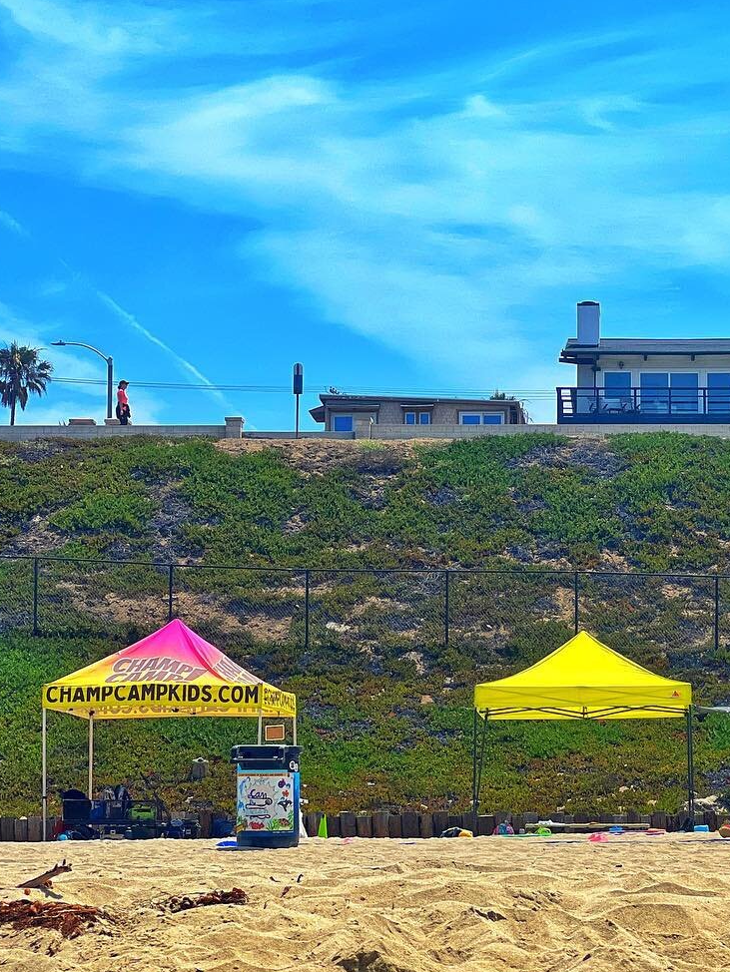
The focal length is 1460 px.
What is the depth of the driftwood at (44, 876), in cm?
1000.4
